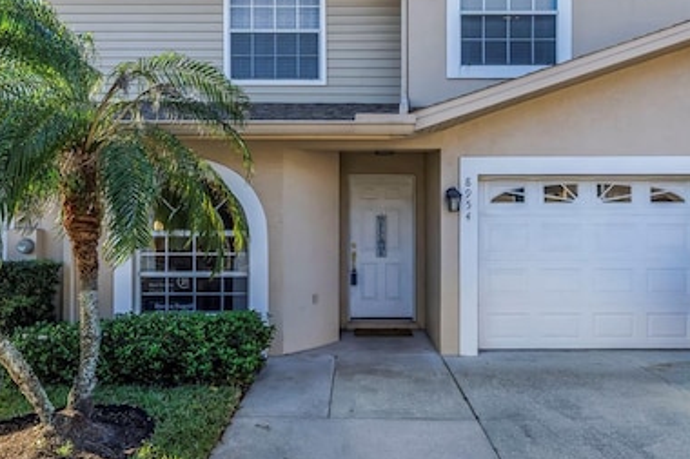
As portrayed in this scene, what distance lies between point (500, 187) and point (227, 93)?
4306 mm

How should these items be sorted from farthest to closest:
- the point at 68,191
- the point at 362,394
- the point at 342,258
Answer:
the point at 342,258, the point at 362,394, the point at 68,191

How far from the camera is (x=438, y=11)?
7975mm

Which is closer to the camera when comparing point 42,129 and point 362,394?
point 42,129

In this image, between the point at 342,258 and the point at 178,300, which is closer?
the point at 178,300

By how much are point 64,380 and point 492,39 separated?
722 cm

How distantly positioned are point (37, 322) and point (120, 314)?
1.22 m

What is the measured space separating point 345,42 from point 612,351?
6165mm

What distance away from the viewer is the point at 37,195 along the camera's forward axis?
4.18 m

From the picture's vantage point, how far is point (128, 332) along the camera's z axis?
6.21 metres

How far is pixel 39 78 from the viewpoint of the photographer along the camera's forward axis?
14.0ft

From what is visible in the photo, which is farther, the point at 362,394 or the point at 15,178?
the point at 362,394

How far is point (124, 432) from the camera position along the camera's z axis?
4.78 meters

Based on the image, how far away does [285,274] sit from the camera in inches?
304

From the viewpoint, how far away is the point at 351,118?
7.08 metres

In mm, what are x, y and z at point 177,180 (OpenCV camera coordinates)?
(-1424, -422, 4673)

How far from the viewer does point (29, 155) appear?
12.2 feet

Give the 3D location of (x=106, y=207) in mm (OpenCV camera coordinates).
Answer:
(-1822, -172, 4220)

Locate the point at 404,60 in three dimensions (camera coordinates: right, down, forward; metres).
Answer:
(0.89, -2.54, 8.10)

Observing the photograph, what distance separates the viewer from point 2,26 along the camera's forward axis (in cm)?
410

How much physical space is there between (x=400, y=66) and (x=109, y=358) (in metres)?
5.94

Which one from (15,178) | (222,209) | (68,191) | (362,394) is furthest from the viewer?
(222,209)

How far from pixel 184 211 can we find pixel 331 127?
8.03ft
